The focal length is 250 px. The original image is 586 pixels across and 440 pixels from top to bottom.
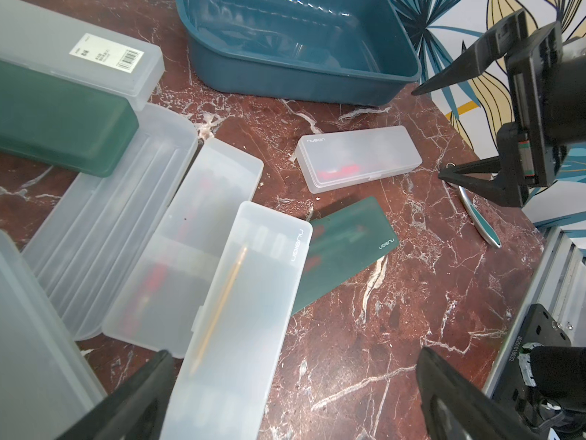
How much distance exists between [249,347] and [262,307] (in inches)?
1.19

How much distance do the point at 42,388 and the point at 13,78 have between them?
0.770ft

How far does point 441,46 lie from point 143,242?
2.081 ft

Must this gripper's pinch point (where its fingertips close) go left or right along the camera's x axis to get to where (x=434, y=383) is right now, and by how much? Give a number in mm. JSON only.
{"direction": "right", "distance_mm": 47}

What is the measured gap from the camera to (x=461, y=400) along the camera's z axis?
0.070 m

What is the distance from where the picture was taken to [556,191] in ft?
1.558

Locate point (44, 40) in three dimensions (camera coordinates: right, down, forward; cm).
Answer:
(-23.6, -15.9, 23.3)

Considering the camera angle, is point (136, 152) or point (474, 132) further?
point (474, 132)

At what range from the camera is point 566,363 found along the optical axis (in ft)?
0.938

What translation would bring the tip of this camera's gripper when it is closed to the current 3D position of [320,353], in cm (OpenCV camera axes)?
(2.7, 7.9, 16.0)

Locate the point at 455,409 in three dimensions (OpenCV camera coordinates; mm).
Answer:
(48, 52, 72)

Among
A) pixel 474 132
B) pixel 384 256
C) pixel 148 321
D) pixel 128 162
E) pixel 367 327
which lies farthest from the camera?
pixel 474 132

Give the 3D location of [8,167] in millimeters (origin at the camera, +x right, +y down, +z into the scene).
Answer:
(-255, -44, 221)

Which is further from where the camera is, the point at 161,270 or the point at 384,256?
the point at 384,256

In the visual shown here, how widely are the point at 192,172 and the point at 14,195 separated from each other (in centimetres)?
14.7

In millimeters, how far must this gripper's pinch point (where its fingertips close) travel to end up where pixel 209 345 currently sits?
126

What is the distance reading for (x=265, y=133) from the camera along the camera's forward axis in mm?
333

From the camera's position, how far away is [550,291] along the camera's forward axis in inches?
16.23

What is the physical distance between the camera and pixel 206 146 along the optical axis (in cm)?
26.7

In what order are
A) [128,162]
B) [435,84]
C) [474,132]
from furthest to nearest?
[474,132] → [128,162] → [435,84]

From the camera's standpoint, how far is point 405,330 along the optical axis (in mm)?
298

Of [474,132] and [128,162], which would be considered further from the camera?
[474,132]

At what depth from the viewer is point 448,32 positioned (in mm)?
489

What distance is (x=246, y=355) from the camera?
19.5cm

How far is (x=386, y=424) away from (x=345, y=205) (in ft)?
0.761

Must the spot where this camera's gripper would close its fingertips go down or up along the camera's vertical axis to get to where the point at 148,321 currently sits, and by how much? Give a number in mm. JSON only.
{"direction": "down", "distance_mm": 27}

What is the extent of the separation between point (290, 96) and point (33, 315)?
1.106 ft
